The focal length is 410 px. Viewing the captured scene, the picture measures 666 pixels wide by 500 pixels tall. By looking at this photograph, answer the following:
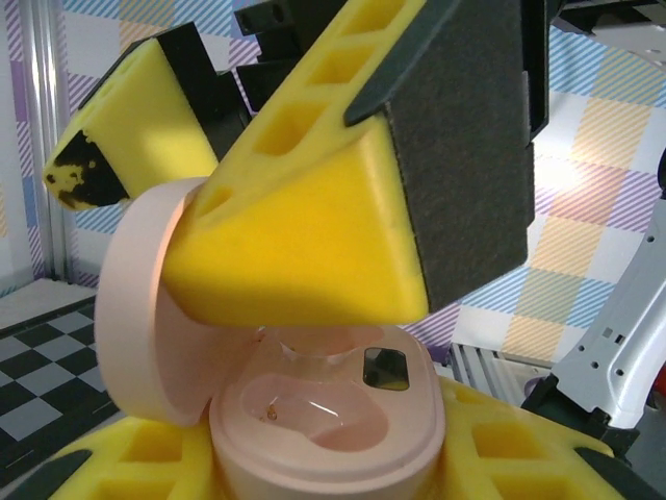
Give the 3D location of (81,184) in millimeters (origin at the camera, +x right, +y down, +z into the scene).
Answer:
(-80, -22, 133)

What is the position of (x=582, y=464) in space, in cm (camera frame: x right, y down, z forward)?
(3.6, 3.0, 5.7)

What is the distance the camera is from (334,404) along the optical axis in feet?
0.218

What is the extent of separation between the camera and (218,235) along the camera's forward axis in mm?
54

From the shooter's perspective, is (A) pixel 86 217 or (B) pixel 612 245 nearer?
(B) pixel 612 245

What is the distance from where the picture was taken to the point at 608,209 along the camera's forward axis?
62.5cm

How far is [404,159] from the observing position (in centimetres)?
5.0

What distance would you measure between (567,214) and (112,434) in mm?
706

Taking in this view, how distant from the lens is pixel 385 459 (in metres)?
0.056

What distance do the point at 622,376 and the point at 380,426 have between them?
36.3cm

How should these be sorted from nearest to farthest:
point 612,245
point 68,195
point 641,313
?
point 68,195 → point 641,313 → point 612,245

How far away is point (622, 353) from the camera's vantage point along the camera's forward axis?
13.15 inches

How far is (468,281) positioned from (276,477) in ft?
0.138

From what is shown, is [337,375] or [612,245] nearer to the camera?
[337,375]

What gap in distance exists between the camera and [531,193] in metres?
0.077

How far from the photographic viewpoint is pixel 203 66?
0.497 ft

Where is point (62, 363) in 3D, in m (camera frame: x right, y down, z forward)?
(-0.298, 0.126, 0.456)

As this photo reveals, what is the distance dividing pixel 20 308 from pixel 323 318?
722 millimetres

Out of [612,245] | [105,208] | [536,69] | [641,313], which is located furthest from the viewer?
[105,208]

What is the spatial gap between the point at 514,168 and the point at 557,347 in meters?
0.755

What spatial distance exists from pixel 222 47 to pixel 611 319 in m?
0.609

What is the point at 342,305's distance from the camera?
60 mm

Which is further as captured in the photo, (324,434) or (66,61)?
(66,61)
